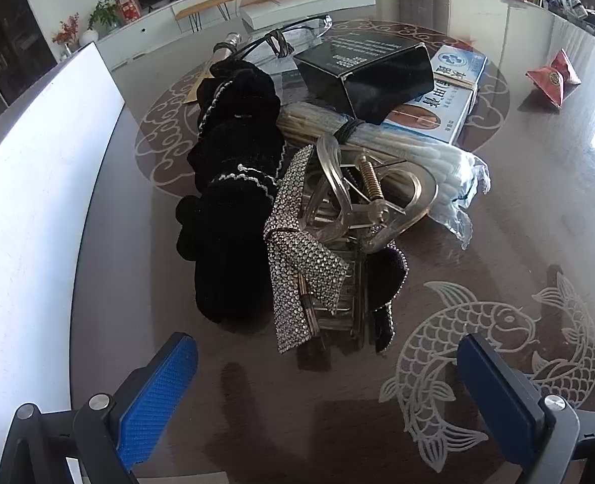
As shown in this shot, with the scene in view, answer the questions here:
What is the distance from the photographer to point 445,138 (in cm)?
15.0

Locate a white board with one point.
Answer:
(16, 225)

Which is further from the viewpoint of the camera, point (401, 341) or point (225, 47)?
point (225, 47)

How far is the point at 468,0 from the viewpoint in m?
0.403

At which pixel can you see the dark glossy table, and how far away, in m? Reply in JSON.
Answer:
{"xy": [283, 402], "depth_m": 0.117}

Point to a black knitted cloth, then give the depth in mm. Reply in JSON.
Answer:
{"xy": [232, 200], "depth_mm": 129}

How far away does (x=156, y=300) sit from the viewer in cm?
15.7

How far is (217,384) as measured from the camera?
0.414ft

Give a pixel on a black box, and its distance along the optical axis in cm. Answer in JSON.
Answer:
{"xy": [368, 74], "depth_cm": 15.1}

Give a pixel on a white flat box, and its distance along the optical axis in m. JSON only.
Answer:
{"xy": [308, 1], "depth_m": 0.379}

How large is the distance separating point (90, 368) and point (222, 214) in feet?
0.411

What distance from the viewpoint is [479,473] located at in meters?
0.081

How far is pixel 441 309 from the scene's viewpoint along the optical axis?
0.407ft

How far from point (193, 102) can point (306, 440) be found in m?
0.299

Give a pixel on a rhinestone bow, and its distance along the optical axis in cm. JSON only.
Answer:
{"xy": [303, 246], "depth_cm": 10.4}

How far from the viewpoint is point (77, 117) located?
0.221 m

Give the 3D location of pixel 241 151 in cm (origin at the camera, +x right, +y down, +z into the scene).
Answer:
(-2.8, -4.5, 14.9)

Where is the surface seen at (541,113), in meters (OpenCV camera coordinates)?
(0.203, -0.111, 0.184)

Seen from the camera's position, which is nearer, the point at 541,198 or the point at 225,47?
the point at 541,198

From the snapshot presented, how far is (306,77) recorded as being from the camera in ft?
0.667

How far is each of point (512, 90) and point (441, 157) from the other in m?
0.183

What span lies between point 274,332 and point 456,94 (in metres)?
0.184

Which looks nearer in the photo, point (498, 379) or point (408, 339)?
point (498, 379)
